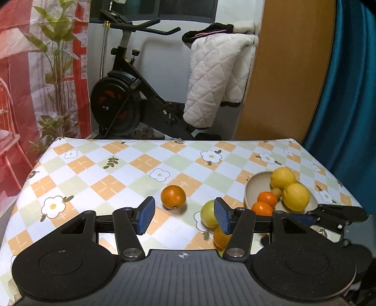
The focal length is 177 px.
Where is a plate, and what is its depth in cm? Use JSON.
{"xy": [254, 186], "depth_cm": 36.3}
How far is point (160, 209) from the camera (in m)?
0.301
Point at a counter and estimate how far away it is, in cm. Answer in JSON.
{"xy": [98, 179], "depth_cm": 33.7}
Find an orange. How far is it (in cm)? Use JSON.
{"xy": [173, 197], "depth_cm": 28.6}
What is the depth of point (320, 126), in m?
0.568
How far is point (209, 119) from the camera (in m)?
0.862
